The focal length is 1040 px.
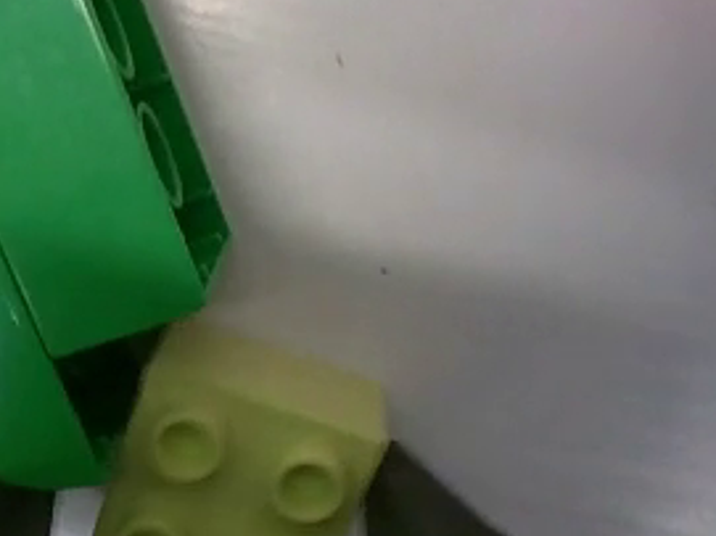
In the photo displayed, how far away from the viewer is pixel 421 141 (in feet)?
0.45

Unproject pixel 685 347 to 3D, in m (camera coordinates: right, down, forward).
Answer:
(0.044, 0.011, 0.147)

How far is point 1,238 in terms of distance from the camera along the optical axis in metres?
0.11

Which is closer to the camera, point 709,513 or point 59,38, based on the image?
point 59,38

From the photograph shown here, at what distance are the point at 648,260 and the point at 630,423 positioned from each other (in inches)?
0.93

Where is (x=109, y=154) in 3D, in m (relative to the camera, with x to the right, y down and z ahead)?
(-0.026, -0.012, 0.107)

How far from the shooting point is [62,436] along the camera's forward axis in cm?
11.5

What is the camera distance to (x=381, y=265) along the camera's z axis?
0.14 m

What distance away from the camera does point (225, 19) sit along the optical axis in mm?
134

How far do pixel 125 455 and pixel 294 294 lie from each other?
33mm

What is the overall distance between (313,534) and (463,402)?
0.099ft

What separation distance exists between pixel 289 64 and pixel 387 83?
0.042 ft

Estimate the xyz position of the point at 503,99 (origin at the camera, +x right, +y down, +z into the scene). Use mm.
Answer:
(18, -22, 138)

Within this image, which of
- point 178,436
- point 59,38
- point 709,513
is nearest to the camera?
point 59,38

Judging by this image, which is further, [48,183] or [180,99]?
[180,99]

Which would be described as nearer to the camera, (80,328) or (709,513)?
(80,328)

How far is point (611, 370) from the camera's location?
5.80 inches

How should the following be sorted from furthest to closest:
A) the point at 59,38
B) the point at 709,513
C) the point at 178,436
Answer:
1. the point at 709,513
2. the point at 178,436
3. the point at 59,38

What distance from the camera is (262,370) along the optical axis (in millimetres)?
136

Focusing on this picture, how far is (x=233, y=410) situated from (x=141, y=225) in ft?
0.10

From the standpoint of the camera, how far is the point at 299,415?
0.420 feet

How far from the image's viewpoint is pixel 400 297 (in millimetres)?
144

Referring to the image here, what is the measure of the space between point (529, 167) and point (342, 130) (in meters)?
0.03
